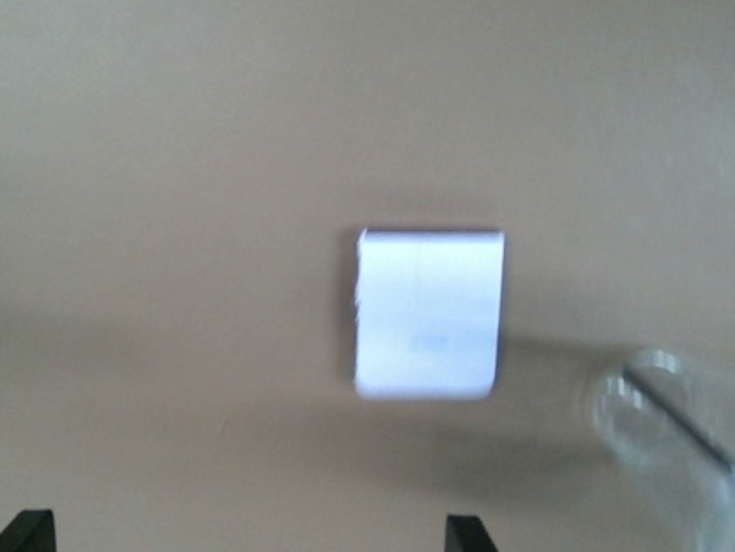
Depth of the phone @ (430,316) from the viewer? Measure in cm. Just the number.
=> 34.9
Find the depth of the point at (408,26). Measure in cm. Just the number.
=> 33.2
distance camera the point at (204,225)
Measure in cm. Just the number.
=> 34.2
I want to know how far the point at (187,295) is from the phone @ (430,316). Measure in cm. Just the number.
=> 12.9
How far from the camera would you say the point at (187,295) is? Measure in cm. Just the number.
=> 34.8
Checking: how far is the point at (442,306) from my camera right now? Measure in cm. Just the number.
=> 34.9
